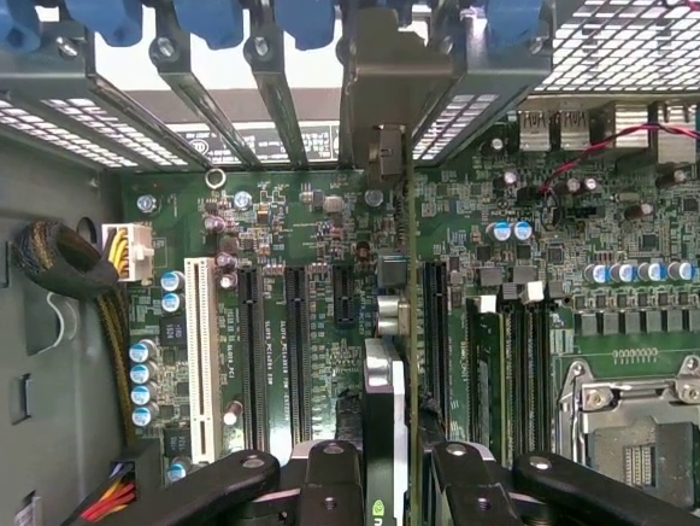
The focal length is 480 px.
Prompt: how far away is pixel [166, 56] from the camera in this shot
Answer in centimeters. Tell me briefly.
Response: The scene depth at pixel [166, 56] is 10.3 cm.

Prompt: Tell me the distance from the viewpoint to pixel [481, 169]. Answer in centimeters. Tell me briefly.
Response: The range from the camera to pixel [481, 169] is 21.5 cm.

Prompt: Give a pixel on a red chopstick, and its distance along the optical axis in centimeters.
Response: I'd need a view that shows the red chopstick, and this one doesn't.

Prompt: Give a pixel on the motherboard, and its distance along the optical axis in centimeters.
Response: [304, 231], 21.3 cm

